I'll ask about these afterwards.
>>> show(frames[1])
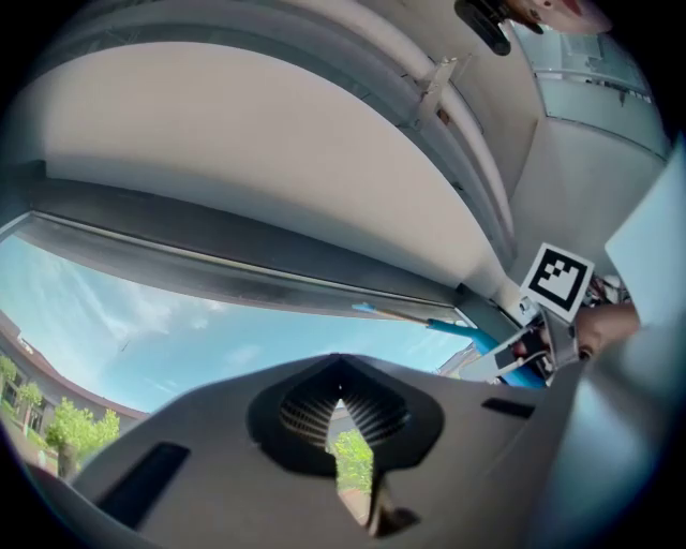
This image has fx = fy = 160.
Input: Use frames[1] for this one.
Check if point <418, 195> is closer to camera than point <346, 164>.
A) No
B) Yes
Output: A
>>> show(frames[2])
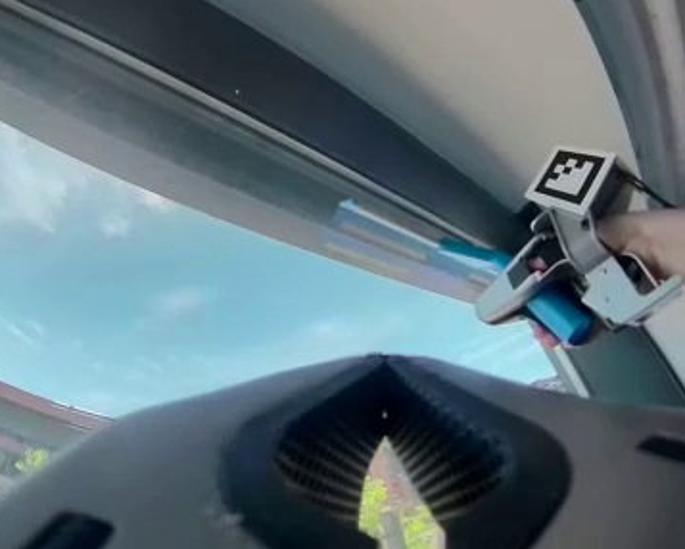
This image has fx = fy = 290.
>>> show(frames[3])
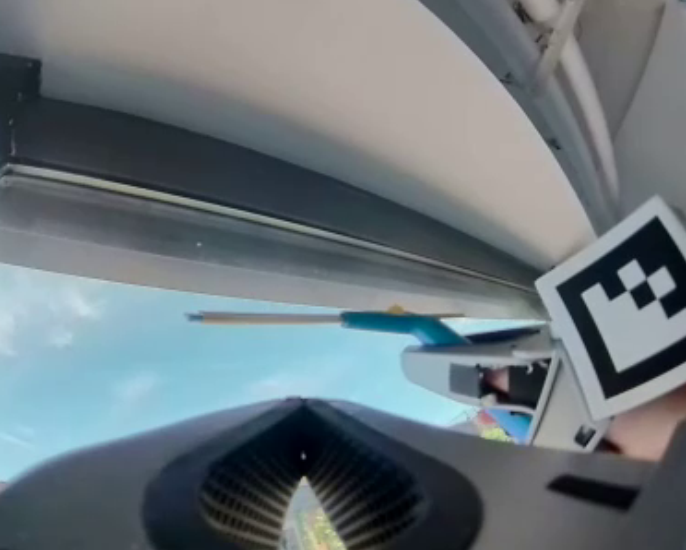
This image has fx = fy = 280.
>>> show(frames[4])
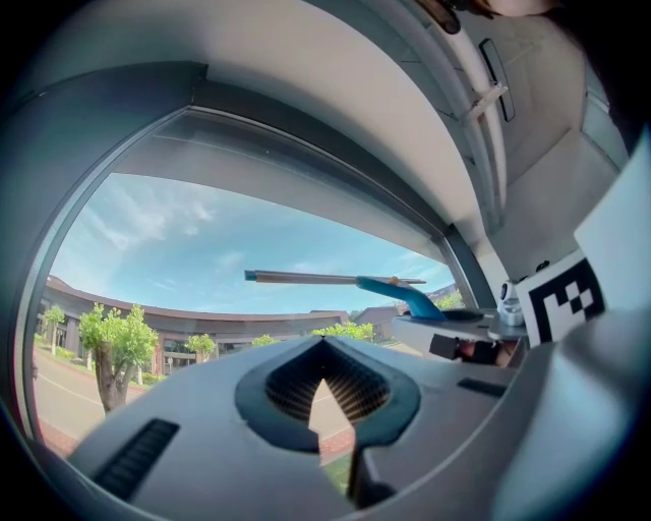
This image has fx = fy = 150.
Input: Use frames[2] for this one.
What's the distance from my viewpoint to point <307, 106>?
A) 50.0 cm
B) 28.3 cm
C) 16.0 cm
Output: B
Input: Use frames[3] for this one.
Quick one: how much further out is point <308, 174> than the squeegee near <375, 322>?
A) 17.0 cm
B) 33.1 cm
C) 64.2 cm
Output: A
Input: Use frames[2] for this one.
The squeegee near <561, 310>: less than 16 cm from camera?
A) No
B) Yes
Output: A
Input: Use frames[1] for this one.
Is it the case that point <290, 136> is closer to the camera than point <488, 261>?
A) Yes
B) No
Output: A
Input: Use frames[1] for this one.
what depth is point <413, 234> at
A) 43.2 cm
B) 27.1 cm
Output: A
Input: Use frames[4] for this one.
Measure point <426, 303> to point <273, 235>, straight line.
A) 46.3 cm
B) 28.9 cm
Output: A
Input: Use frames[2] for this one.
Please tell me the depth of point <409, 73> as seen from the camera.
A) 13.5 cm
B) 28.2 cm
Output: B
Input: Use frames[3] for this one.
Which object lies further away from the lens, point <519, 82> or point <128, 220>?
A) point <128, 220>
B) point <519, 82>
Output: B
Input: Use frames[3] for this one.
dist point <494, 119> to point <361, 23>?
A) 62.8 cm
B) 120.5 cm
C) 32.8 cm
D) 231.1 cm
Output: C
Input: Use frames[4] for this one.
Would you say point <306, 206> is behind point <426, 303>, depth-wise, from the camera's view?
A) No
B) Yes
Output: B
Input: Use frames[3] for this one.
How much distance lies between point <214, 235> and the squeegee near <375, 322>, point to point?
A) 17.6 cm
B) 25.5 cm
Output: B
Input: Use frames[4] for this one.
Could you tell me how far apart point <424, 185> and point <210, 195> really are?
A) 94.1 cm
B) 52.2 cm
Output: A
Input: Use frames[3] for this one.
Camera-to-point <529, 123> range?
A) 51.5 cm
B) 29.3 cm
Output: A
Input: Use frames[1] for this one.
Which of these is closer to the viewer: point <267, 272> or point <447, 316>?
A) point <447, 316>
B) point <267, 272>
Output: B
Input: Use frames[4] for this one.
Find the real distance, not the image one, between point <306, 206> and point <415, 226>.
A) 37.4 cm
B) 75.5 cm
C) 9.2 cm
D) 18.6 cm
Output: B
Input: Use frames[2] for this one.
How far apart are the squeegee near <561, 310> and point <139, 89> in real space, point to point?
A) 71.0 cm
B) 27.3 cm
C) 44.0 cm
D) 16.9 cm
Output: C
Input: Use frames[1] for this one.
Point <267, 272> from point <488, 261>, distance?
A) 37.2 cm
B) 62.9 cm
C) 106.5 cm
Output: C
